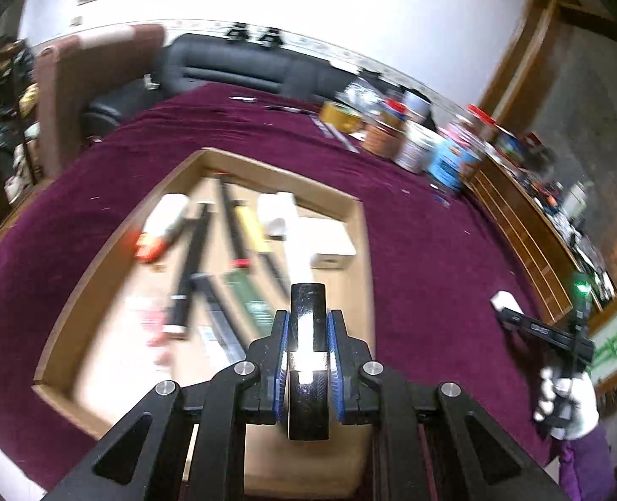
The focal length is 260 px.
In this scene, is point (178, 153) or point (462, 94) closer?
point (178, 153)

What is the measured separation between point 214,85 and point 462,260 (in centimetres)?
73.8

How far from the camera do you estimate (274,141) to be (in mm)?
426

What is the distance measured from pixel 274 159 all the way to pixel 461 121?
444 millimetres

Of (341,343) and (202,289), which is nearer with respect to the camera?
(341,343)

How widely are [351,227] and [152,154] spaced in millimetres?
285

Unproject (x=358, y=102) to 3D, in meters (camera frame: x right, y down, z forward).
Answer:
(0.279, -0.823, 1.251)

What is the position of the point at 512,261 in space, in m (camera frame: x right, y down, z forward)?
(0.457, 0.022, 0.447)

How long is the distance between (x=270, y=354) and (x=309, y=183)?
0.786ft

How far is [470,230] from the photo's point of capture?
47.8 cm

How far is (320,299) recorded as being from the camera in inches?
4.60

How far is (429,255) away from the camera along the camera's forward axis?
0.350m

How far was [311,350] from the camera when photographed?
9.9 centimetres

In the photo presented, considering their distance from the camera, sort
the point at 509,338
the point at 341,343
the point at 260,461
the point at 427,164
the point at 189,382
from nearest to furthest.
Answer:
the point at 341,343
the point at 260,461
the point at 189,382
the point at 509,338
the point at 427,164

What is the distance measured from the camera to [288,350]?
0.099 m

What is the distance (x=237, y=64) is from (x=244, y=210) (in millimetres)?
1370

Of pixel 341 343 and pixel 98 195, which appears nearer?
pixel 341 343

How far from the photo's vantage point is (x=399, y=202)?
428 mm

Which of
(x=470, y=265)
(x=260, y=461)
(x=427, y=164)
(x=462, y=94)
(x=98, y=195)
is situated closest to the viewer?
(x=260, y=461)

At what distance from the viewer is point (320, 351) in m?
0.099

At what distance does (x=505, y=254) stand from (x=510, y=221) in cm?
72.9

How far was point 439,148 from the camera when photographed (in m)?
0.512

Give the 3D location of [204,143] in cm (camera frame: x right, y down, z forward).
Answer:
(-15.9, -16.5, 35.2)
